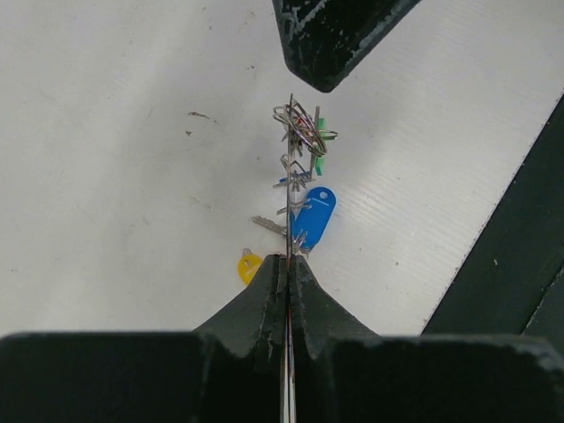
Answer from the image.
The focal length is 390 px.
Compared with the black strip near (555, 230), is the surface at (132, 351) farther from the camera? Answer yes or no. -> No.
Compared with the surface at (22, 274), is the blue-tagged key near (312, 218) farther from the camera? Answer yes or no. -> No.
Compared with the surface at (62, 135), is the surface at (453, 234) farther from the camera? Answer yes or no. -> No.
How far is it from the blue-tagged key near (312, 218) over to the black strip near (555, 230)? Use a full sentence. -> The distance from the blue-tagged key near (312, 218) to the black strip near (555, 230) is 177mm.
